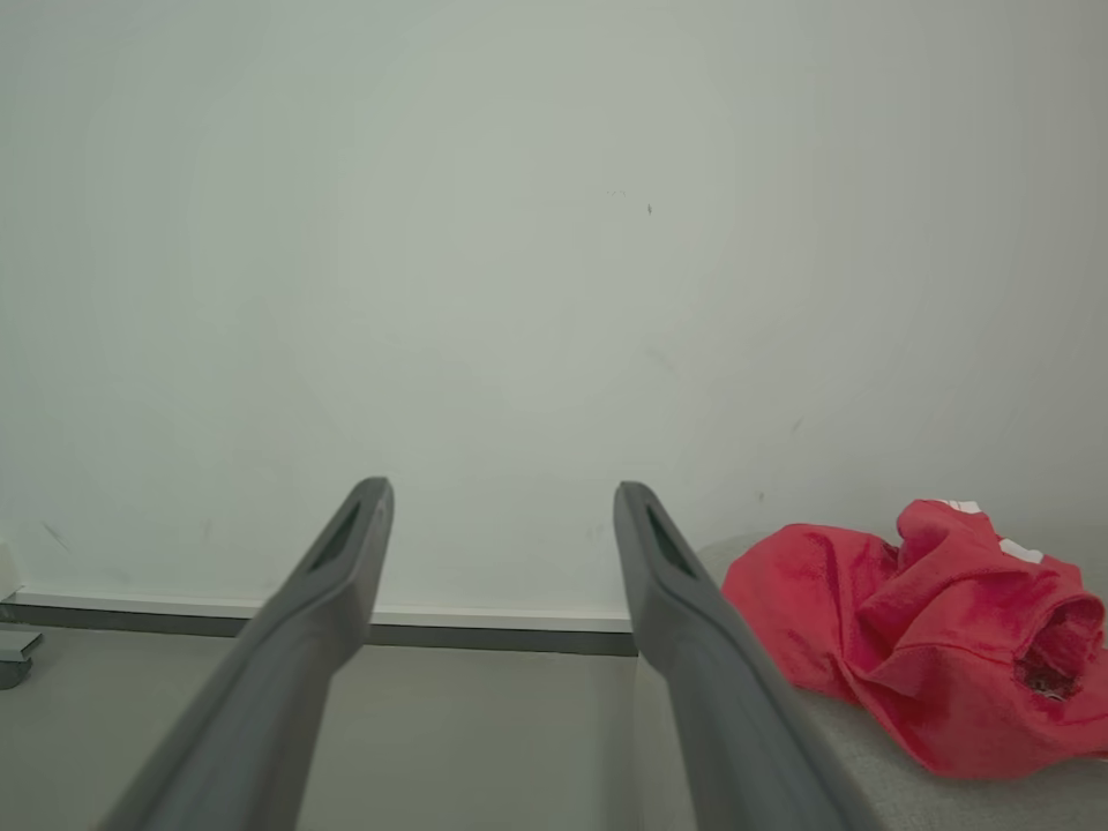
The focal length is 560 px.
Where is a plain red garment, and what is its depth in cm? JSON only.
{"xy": [934, 630], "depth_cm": 24.3}
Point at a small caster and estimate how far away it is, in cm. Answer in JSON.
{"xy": [0, 673], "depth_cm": 78.6}
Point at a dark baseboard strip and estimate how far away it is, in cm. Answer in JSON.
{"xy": [6, 613], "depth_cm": 89.8}
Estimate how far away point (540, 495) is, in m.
0.739
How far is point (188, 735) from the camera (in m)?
0.060
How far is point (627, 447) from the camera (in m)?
0.697
